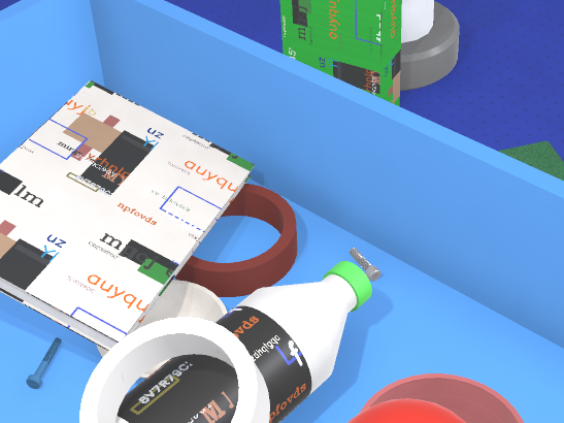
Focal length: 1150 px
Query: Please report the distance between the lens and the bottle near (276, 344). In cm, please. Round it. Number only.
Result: 66
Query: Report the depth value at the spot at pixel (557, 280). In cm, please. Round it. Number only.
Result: 71
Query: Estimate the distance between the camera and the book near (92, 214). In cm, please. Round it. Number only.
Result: 76
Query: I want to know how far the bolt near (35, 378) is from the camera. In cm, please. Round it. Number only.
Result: 72
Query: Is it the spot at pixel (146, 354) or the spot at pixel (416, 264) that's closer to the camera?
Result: spot at pixel (146, 354)
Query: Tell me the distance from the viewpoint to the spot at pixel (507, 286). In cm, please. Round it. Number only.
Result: 74
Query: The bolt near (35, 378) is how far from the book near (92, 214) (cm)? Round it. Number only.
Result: 11
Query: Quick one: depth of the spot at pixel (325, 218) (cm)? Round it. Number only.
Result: 84
